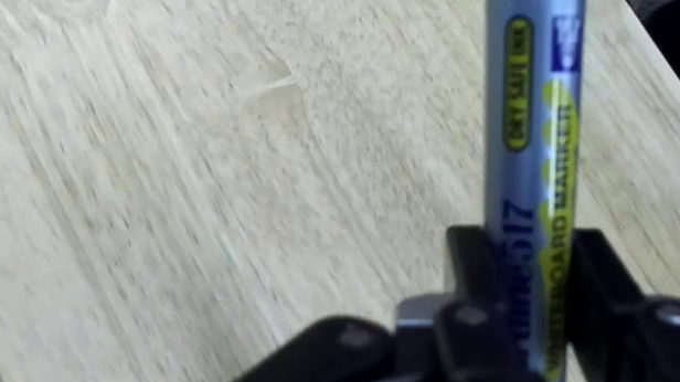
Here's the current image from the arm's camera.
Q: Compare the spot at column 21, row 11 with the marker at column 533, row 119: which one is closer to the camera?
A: the marker at column 533, row 119
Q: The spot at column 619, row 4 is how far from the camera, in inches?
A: approximately 16.3 in
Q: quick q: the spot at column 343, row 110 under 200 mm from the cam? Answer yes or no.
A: no
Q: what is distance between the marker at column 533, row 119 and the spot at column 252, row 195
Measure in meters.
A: approximately 0.187 m
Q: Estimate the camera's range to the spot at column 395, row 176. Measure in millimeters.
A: approximately 342 mm
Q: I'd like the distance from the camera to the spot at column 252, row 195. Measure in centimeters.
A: approximately 32.1 cm
